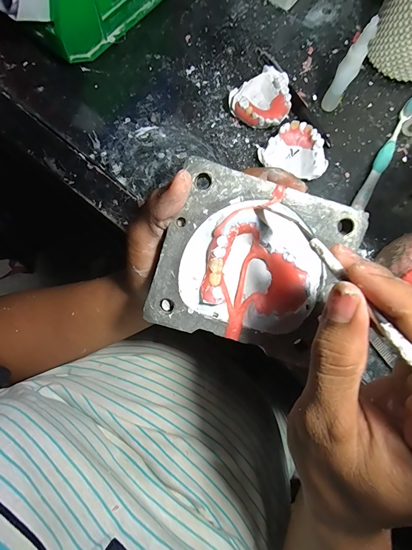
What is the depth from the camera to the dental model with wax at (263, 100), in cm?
32.2
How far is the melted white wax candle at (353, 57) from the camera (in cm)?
29.9
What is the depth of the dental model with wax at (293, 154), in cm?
31.0
